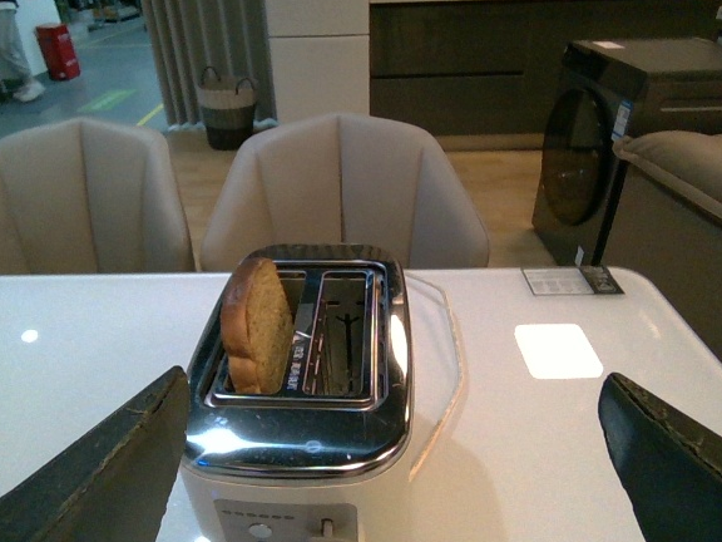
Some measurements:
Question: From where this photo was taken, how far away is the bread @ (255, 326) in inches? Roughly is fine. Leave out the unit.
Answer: 13

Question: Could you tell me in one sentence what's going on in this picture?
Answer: A slice of bread sits in one slot of a two-slot toaster on a white table, with padded chairs and a dark front-loading appliance behind it and dark gripper fingers at the sides.

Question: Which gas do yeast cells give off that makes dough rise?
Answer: Carbon dioxide

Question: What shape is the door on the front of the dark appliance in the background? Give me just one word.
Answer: Round

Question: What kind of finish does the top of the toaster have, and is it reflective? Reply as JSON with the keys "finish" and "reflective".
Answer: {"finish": "shiny metallic", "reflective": true}

